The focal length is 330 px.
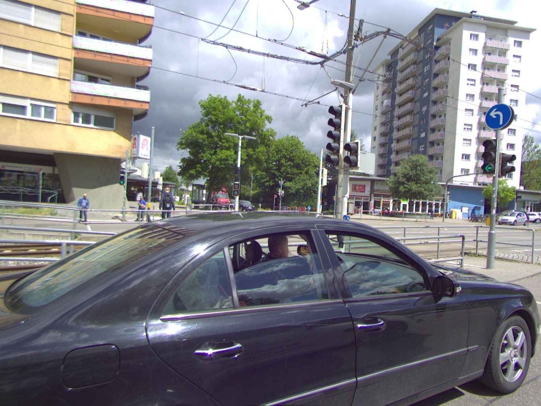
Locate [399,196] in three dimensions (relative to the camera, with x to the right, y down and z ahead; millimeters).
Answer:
(23018, -1172, 58086)

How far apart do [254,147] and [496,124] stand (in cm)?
2373

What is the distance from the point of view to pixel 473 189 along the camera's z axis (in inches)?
2328

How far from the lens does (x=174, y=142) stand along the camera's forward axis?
30.4m

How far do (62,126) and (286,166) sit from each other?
43.1m

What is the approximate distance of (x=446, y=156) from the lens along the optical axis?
210 ft

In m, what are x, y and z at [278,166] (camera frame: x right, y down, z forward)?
(1.56, -6.63, 64.15)

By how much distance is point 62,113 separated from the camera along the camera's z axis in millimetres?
22314

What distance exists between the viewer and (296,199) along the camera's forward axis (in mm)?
59872

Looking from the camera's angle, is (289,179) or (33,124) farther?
(289,179)

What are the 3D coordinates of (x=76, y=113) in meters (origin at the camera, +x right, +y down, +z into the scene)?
(-12.71, -5.62, 22.57)

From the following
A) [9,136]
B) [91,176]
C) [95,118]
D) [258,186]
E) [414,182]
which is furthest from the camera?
[258,186]

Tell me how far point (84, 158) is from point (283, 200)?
40.8 meters

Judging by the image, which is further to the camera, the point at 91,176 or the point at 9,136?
the point at 91,176

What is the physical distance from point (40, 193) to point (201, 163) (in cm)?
1211

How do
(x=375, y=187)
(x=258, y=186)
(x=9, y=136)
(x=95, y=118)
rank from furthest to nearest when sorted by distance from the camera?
(x=258, y=186)
(x=375, y=187)
(x=95, y=118)
(x=9, y=136)

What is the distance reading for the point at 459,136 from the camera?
62.3 meters

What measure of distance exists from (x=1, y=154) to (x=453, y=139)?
6649cm

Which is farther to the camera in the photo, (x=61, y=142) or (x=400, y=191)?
(x=400, y=191)

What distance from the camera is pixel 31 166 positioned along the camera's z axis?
2499 centimetres

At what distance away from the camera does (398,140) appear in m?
78.2

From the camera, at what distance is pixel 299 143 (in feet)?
213

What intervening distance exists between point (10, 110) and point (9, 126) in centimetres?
111
